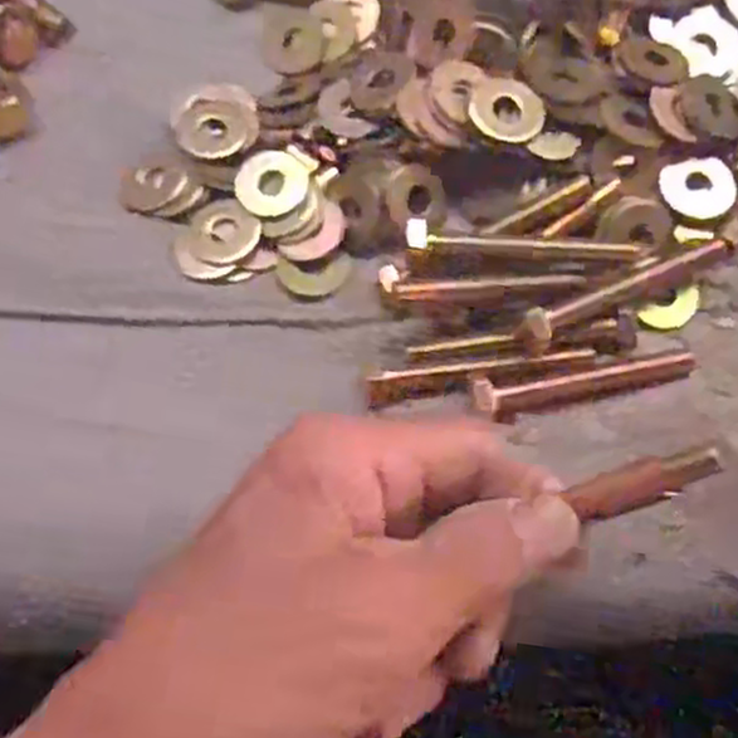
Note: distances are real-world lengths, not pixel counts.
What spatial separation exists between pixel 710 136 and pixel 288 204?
0.409 ft

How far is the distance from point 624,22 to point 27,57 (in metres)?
0.185

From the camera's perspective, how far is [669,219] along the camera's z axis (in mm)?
270

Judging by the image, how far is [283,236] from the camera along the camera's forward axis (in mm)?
278

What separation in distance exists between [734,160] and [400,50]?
10.4 centimetres

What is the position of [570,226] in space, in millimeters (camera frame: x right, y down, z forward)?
(57, -40, 266)

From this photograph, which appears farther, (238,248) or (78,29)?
(78,29)

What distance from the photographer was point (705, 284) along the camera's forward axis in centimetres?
27.2

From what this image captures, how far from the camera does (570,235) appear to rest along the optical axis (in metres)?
0.265

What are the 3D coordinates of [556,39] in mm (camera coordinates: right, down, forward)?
(54, -95, 273)

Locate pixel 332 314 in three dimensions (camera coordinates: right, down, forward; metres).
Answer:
(-0.010, -0.015, 0.272)

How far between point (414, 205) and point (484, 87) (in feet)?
0.125

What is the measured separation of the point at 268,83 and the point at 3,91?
0.268 ft

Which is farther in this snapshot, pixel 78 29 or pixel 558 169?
pixel 78 29

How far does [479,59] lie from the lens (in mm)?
271

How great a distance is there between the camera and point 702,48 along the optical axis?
280mm

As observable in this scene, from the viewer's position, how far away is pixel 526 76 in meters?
0.269

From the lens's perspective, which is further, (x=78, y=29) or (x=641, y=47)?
(x=78, y=29)

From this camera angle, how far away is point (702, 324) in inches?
10.52

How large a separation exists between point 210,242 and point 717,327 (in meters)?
0.148

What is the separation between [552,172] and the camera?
0.884ft
